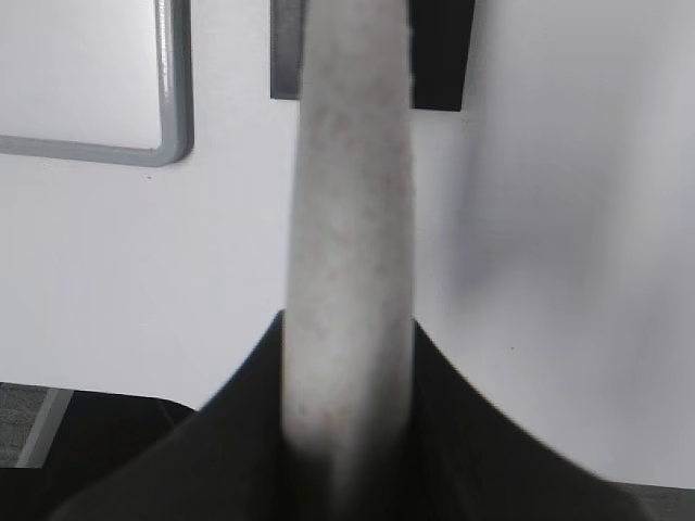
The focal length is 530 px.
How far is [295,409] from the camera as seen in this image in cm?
6.6

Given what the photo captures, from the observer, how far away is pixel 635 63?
0.212 metres

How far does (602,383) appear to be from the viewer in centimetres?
26.8

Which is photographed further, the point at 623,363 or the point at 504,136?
the point at 623,363

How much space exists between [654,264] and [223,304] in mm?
203

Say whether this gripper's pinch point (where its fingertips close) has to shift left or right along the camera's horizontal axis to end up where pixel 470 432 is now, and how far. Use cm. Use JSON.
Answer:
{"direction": "right", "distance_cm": 1.8}

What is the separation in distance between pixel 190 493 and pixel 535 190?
0.207m

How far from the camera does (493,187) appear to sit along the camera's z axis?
0.769 ft

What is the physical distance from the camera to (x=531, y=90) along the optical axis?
0.716 ft

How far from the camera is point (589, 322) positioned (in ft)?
0.839

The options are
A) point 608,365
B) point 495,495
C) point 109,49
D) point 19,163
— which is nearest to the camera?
point 495,495

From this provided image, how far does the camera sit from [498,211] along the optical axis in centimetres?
23.8

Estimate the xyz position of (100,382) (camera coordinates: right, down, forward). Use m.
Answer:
(-0.133, 0.076, 0.287)

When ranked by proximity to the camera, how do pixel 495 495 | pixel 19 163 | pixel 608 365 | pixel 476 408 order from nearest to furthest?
pixel 495 495 < pixel 476 408 < pixel 19 163 < pixel 608 365

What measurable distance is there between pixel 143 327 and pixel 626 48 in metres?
0.252

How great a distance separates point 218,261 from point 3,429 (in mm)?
1373

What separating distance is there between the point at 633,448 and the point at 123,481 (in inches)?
11.49

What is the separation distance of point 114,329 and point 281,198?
0.115 m

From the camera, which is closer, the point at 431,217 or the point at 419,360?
the point at 419,360

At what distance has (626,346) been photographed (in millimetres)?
259

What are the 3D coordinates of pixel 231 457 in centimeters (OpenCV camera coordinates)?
(-1.5, 2.7, 6.7)

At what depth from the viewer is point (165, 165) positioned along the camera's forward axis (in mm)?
233

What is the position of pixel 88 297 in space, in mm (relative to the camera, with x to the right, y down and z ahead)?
(-130, 29, 268)

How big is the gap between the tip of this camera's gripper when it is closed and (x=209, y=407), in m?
0.045

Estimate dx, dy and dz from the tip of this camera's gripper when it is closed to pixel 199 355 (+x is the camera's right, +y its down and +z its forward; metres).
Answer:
(-0.077, 0.034, 0.156)

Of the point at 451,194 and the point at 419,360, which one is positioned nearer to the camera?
the point at 419,360

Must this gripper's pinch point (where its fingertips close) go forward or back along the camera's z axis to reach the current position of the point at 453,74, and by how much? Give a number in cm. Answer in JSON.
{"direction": "forward", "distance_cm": 9.4}
